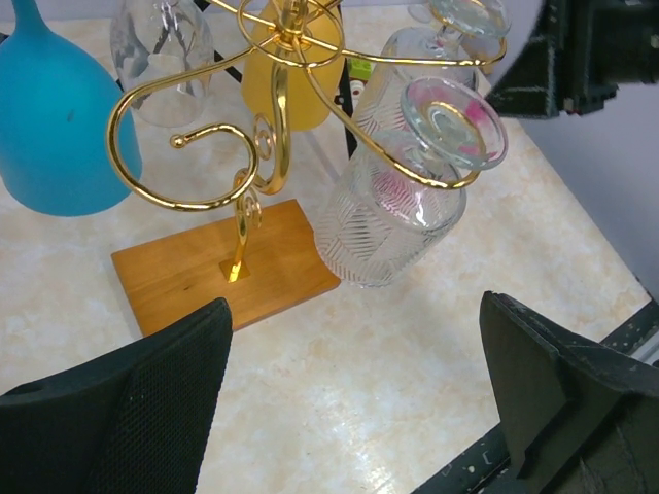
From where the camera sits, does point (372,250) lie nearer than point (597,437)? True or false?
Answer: false
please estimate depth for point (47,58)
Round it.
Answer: 23 cm
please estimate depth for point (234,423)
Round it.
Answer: 44 cm
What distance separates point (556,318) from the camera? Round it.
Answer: 62 cm
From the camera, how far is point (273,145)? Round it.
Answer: 30 cm
